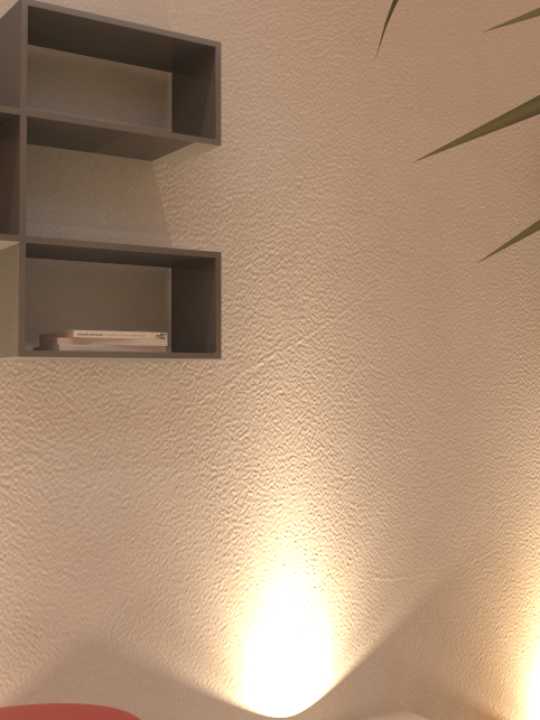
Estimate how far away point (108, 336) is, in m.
2.372
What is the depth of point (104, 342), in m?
2.360
